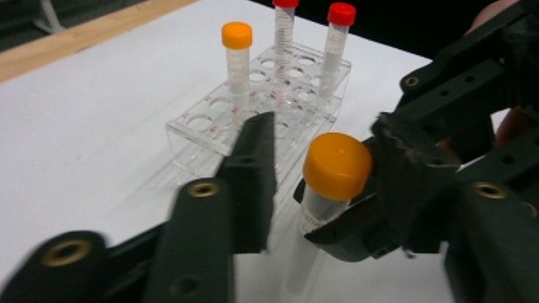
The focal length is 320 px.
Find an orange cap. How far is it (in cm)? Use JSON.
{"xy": [337, 166], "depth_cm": 9.8}
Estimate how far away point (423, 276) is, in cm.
22.6
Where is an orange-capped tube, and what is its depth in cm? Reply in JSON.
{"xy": [236, 56], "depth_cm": 22.0}
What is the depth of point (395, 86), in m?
0.407
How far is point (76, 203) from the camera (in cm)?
23.8
